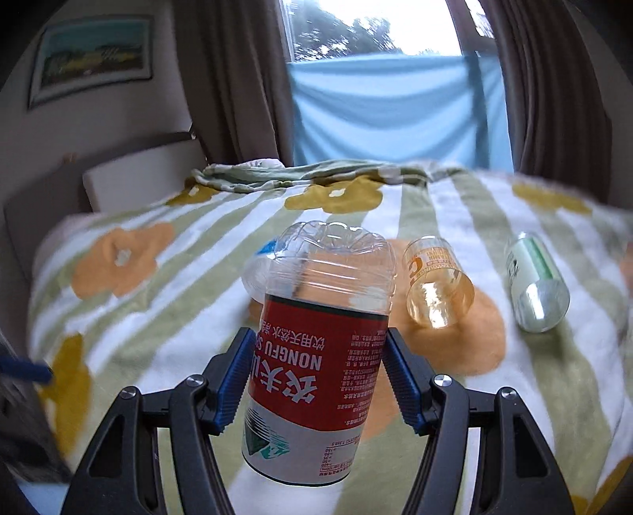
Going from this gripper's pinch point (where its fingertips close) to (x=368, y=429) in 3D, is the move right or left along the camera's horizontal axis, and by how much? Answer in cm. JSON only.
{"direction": "right", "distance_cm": 3.1}

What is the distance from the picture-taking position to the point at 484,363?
0.478 ft

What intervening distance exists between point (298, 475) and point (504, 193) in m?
0.59

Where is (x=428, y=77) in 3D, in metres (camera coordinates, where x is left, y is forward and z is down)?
(-0.517, 0.773, -0.894)

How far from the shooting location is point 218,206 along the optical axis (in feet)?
2.08

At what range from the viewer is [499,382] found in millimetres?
126

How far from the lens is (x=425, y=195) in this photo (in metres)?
0.48

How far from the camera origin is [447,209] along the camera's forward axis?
41.1 cm

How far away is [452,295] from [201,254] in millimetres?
412

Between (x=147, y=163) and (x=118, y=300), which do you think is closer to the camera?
(x=118, y=300)

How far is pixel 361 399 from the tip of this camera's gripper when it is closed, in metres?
0.05

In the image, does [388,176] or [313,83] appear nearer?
[388,176]

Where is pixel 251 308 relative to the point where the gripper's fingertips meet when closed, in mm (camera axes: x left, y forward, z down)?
(74, 132, 6)

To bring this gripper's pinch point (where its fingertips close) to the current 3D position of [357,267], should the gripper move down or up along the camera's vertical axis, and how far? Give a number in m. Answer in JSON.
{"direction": "up", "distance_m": 0.037}

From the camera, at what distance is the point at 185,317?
261 mm

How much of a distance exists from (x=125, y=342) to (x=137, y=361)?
5.0 cm

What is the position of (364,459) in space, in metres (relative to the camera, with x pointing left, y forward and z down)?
(-0.028, 0.110, 0.113)

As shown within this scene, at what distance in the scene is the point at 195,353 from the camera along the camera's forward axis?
20.8cm

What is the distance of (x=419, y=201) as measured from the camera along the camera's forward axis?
0.47 m

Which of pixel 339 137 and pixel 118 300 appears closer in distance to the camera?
pixel 118 300

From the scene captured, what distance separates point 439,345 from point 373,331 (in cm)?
11.7

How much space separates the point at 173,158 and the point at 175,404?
1273 mm

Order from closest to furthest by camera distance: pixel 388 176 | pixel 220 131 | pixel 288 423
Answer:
pixel 288 423, pixel 388 176, pixel 220 131

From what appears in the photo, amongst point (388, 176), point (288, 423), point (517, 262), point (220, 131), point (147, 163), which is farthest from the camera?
point (220, 131)

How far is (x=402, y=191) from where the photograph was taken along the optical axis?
52.2 cm

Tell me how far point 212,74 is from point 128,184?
30.87 inches

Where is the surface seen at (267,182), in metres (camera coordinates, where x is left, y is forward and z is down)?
(0.161, 0.741, -0.281)
